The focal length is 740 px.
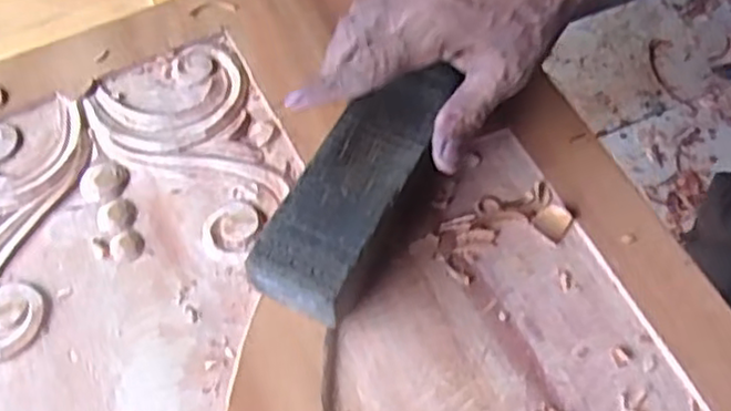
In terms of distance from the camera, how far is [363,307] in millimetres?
418

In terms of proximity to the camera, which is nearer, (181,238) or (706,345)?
(706,345)

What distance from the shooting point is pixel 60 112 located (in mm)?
498

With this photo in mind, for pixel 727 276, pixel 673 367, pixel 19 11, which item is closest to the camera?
pixel 673 367

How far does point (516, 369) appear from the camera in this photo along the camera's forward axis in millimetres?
400

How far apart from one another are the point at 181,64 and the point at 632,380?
0.35 meters

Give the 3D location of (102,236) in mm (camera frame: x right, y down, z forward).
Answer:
(-160, 19, 449)

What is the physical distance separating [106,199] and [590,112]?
132.3 centimetres

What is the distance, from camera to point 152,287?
1.426ft

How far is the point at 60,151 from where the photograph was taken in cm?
48.4

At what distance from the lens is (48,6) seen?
125.5 centimetres

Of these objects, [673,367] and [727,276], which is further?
[727,276]

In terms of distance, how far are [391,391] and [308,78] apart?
0.743 ft

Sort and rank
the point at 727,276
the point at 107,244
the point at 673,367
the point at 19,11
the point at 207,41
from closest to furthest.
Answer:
the point at 673,367, the point at 107,244, the point at 207,41, the point at 727,276, the point at 19,11

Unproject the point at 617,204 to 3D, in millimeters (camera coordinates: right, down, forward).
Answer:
(151, -1, 444)

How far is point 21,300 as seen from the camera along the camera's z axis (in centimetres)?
42.5

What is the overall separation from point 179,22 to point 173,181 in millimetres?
130

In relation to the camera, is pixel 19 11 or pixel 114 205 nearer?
pixel 114 205

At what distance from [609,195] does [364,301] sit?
0.16 m

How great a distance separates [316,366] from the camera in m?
0.40

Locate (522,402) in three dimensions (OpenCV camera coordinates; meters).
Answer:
(0.082, 0.103, 0.390)

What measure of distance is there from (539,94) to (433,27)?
107mm

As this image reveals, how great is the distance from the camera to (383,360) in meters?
0.41
